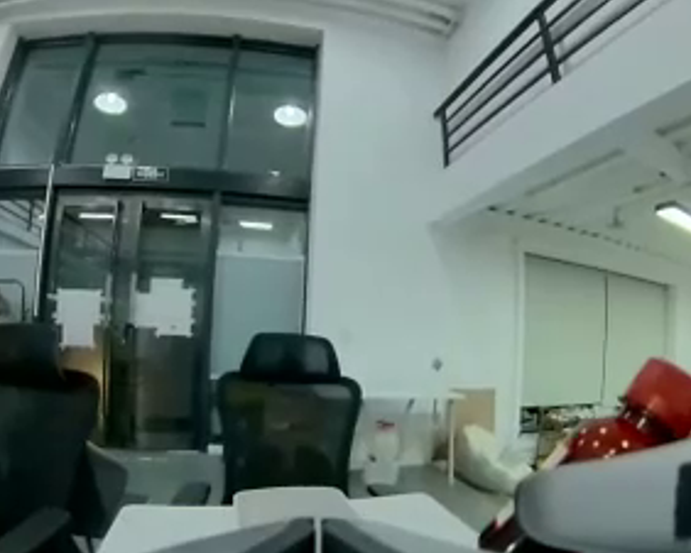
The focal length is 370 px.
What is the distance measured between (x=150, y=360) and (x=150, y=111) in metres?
2.52

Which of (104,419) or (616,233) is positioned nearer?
(104,419)

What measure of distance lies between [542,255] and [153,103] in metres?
4.53

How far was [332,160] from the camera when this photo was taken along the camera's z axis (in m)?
3.56

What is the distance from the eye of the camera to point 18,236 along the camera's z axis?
2.87 meters

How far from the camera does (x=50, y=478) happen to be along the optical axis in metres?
0.68

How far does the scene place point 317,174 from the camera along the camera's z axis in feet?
11.45

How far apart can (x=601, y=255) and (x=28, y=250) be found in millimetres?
6486

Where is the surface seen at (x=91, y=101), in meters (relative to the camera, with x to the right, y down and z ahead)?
(-2.562, -1.920, 3.281)

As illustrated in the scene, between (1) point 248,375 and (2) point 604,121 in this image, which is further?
(2) point 604,121

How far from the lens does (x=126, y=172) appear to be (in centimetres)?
312.5

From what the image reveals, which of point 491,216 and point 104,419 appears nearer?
point 104,419

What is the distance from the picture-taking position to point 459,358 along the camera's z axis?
357.8cm

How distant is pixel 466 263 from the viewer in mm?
3772

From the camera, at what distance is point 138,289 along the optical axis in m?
3.05

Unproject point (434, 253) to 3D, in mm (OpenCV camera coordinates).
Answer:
(887, -242, 3683)

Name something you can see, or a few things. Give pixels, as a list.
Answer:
- bottle (628, 422)

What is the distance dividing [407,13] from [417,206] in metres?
2.21
